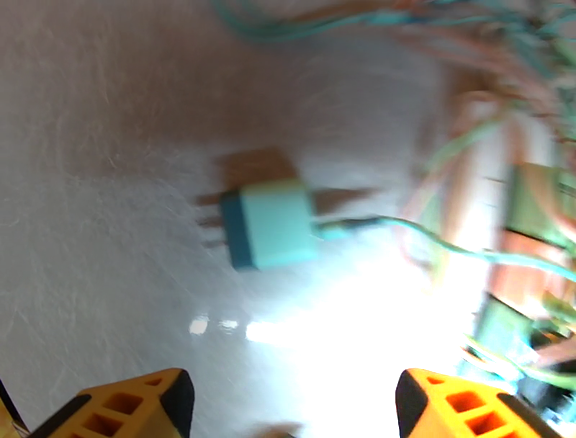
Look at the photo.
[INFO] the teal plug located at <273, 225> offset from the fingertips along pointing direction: 76 mm.
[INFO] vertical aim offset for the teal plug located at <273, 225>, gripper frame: Up: 18 mm.
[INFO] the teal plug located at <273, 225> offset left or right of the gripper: Left: 10 mm.
